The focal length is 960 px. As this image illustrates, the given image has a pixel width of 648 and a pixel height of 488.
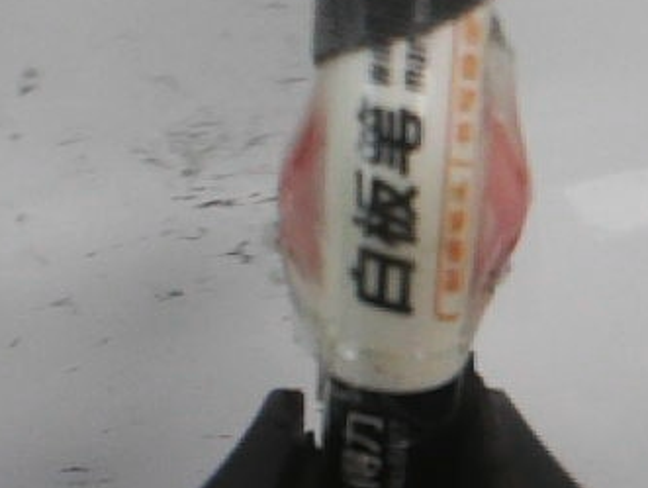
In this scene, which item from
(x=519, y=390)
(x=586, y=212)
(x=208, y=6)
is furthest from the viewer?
(x=519, y=390)

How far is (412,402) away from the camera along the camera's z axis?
0.322 ft

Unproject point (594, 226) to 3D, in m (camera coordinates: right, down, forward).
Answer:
(0.069, -0.005, 0.243)

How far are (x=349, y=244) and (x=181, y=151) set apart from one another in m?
0.150

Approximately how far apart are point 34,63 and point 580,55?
0.404ft

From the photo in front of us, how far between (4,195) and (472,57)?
0.184 metres

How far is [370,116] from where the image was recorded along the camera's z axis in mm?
85

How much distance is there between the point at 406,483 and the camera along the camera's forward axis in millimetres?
103

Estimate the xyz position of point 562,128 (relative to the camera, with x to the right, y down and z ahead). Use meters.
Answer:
(0.057, -0.028, 0.226)

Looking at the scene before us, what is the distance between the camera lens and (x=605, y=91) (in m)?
0.219

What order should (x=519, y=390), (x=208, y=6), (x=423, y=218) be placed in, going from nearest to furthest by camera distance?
1. (x=423, y=218)
2. (x=208, y=6)
3. (x=519, y=390)

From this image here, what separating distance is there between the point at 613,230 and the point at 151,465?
157 mm

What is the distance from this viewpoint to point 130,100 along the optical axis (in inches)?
8.93

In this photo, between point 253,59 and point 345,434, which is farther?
point 253,59

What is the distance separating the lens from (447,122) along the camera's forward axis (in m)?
0.085

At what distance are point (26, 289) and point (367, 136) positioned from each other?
0.195 metres

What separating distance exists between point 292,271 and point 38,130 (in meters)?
0.149

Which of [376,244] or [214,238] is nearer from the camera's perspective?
[376,244]

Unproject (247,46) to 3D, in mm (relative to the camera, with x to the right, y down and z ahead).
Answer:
(-17, -44, 217)

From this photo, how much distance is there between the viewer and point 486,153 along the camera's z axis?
0.292ft

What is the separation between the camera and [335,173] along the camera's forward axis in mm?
89

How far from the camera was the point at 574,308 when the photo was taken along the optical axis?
0.260 m

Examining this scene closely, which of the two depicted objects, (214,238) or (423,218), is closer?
(423,218)
